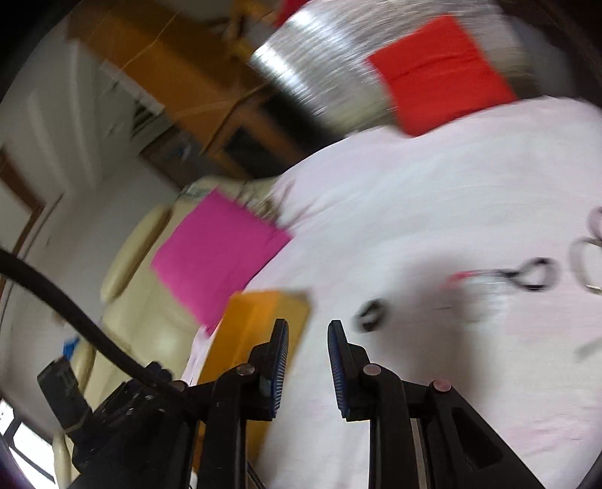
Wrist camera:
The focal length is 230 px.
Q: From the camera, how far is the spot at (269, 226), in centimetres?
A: 68.2 centimetres
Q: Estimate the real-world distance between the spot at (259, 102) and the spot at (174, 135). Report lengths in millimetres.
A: 4513 millimetres
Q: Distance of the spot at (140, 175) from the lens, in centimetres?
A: 343.0 centimetres
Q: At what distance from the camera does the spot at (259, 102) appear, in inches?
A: 32.1 inches
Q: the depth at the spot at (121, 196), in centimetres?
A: 320.1 centimetres
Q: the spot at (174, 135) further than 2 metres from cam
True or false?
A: True
